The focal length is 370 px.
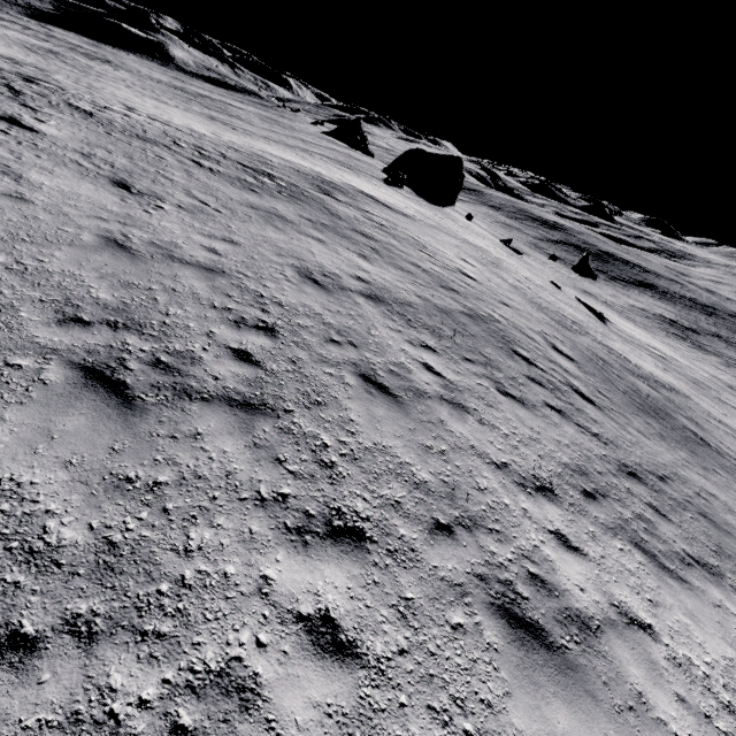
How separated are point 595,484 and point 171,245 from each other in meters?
10.4

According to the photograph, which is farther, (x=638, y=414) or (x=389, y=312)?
(x=638, y=414)

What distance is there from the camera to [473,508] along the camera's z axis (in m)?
5.32

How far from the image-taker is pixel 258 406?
207 inches

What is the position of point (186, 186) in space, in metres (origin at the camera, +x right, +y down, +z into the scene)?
(-6.00, -6.00, 12.19)

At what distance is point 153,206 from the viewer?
9.77 m

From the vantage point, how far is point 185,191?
11.8m

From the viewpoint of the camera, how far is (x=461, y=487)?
5.59m

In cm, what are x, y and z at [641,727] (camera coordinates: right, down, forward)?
(283, 372, 381)

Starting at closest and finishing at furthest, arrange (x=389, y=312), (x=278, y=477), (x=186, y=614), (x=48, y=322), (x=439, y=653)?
(x=186, y=614) → (x=439, y=653) → (x=278, y=477) → (x=48, y=322) → (x=389, y=312)

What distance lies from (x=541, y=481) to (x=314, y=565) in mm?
4727

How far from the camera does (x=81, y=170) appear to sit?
997cm

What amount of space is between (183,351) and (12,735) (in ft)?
13.8

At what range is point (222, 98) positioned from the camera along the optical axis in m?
74.4

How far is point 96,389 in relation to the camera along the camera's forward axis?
4.50 m

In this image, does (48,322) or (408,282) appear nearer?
(48,322)

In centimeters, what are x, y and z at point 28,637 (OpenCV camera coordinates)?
(-243, 193, 263)

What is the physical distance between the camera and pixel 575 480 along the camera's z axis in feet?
24.2

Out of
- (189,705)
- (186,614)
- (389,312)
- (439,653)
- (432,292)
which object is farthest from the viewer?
(432,292)

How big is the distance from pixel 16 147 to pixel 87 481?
439 inches

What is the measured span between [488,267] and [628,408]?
11509mm

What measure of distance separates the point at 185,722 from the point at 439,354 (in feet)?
25.8

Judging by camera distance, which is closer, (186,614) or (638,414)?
(186,614)
